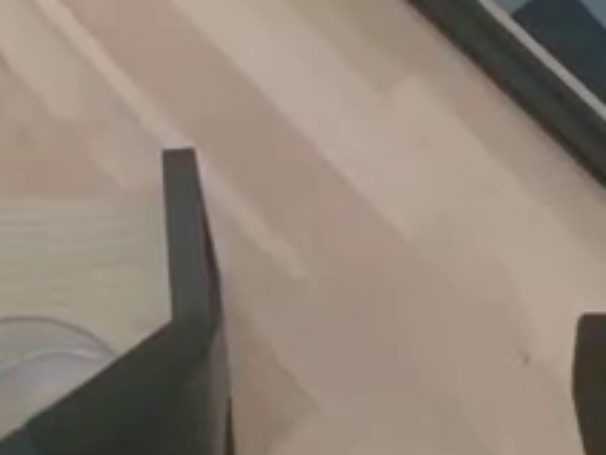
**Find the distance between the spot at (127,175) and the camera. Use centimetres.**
Looks like 50.5 centimetres.

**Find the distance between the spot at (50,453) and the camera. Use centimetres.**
Looks like 7.2 centimetres.

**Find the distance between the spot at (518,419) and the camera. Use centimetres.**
Looks like 48.1 centimetres.

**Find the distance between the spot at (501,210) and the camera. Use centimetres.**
Looks like 51.0 centimetres.

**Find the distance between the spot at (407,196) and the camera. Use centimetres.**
Looks like 50.9 centimetres.

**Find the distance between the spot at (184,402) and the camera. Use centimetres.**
Looks like 8.7 centimetres.

